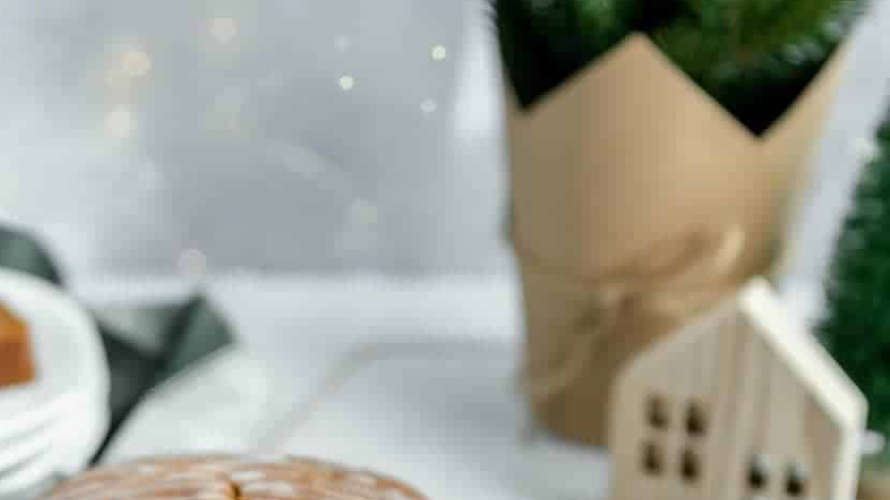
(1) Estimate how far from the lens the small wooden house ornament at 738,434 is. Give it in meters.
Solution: around 0.86 meters
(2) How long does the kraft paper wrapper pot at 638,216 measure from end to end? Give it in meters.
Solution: around 0.15 meters
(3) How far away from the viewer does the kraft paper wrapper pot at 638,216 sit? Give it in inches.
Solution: around 35 inches
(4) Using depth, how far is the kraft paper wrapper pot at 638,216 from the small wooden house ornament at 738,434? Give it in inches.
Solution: around 3 inches
